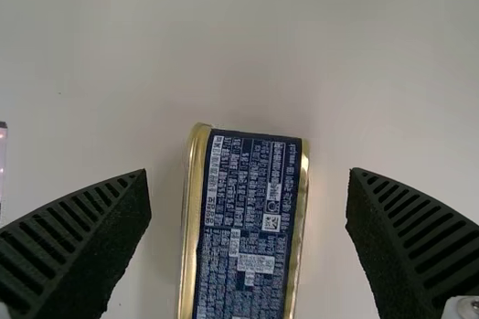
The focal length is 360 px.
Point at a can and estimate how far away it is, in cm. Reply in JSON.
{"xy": [251, 236], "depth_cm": 14.8}
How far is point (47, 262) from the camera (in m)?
0.08
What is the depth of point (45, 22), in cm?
19.7
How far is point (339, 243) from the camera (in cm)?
19.7
